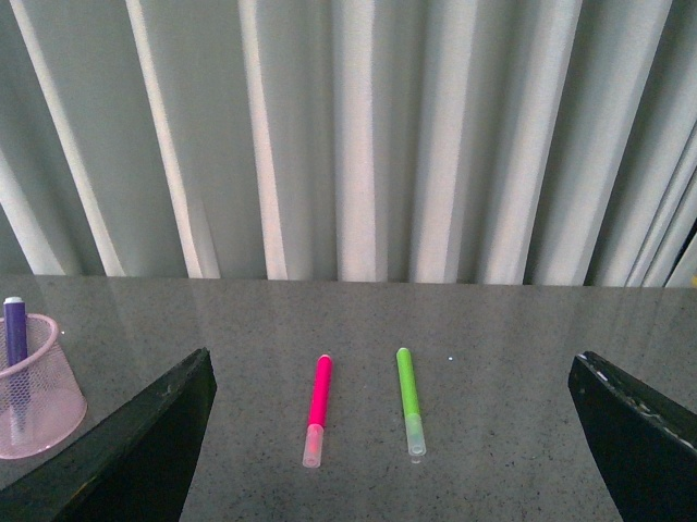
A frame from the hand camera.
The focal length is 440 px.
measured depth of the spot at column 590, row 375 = 9.1 centimeters
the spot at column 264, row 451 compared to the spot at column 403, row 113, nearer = The spot at column 264, row 451
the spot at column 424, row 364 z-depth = 49.1 centimeters
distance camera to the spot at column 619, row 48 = 47.7 centimeters
